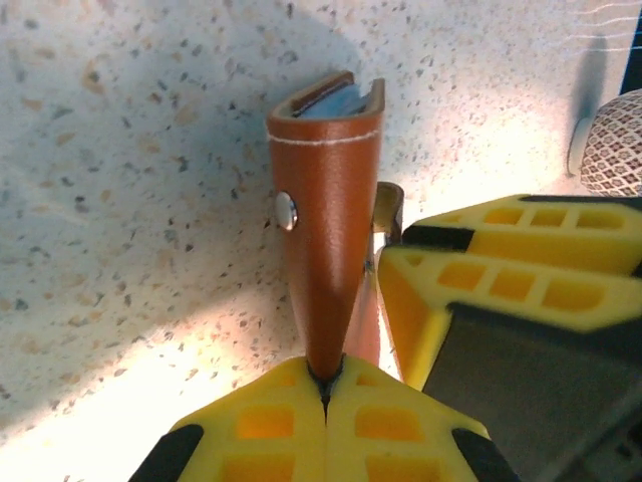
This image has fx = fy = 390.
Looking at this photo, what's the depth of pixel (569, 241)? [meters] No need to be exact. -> 0.10
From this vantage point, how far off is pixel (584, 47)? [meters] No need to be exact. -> 0.33
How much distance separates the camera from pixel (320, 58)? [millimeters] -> 119
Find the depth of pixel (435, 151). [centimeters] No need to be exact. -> 18
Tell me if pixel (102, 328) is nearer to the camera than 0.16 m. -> yep
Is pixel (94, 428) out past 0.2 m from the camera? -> nope
